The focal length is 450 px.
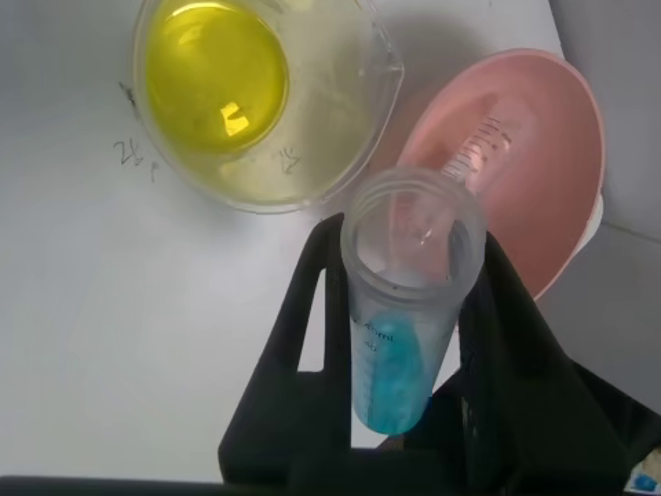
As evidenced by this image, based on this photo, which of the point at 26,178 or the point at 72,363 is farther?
the point at 72,363

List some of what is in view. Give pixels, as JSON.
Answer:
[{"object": "clear blue-pigment test tube", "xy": [400, 310]}]

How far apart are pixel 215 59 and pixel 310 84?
0.051 metres

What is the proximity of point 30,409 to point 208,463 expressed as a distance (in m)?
0.112

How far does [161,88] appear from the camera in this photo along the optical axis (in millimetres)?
214

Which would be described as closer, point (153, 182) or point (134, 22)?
point (134, 22)

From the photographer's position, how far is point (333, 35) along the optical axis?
9.45 inches

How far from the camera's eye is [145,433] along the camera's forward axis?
0.276 metres

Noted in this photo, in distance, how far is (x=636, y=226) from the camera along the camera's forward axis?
36.9 centimetres

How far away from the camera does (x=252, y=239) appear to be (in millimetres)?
261

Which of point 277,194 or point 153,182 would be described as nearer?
point 153,182

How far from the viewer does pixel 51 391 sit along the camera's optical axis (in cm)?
24.6

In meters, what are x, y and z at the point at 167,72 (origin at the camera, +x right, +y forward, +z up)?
(-0.075, 0.213, 0.081)

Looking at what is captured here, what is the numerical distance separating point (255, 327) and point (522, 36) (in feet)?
0.840

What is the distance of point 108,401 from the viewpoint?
0.260 meters

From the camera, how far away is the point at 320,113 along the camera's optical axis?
252 mm

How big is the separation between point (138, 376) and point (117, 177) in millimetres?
115

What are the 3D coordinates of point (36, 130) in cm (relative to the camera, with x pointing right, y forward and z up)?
(-12.8, 20.5, 5.2)
